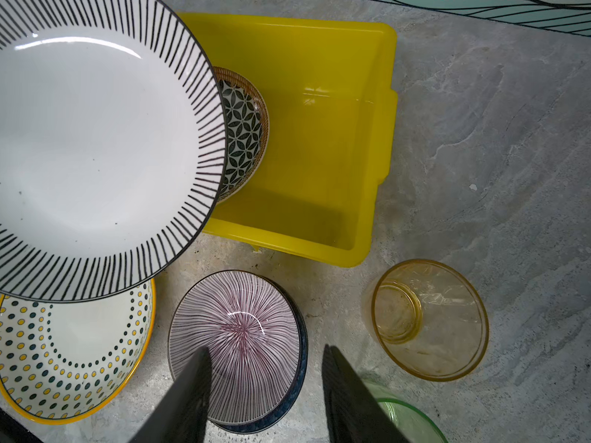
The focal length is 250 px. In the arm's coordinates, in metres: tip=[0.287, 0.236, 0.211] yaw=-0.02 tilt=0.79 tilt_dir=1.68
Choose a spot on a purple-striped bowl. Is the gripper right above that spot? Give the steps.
Purple-striped bowl: pixel (238, 345)
Where the gripper would land: (283, 327)
Gap right in the image ≈ -0.047 m
Gap up in the image ≈ -0.018 m
Image right, in the arm's axes = (cos(yaw), sin(yaw)) = (cos(-0.02), sin(-0.02)) = (1.000, -0.020)
Image up, in the arm's axes = (-sin(yaw), cos(yaw)) = (0.020, 1.000)
Move = gap right * image right + gap up * image up = -0.047 * (1.000, -0.020) + (-0.018) * (0.020, 1.000) = (-0.047, -0.017) m
New position = tip + move = (0.287, 0.236) + (-0.047, -0.017) = (0.240, 0.219) m
Length of the move = sqrt((-0.047)^2 + (-0.017)^2) = 0.050 m
Lined up (within 0.02 m)? 0.050 >= 0.02, so no
